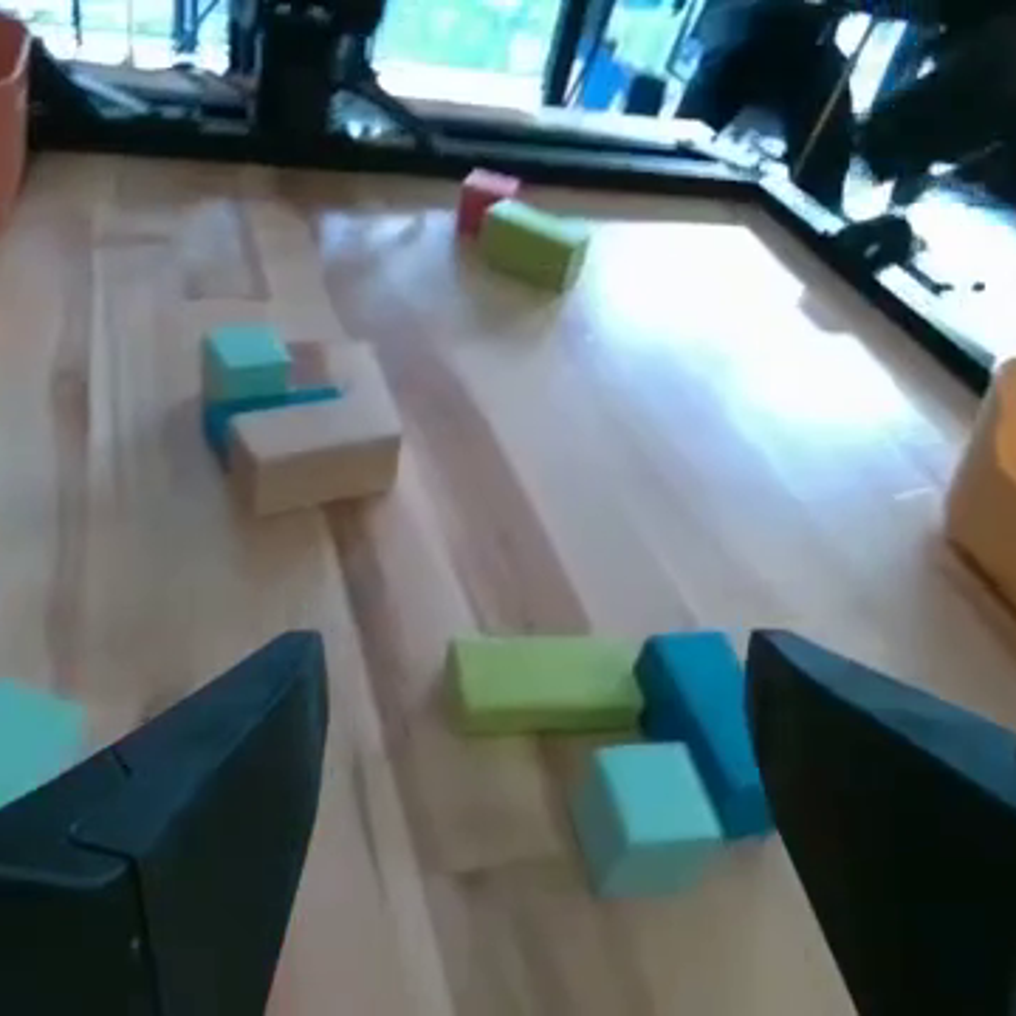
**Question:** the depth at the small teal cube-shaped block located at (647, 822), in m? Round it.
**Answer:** That's 0.25 meters.

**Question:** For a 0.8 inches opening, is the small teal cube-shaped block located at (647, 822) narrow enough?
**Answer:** no

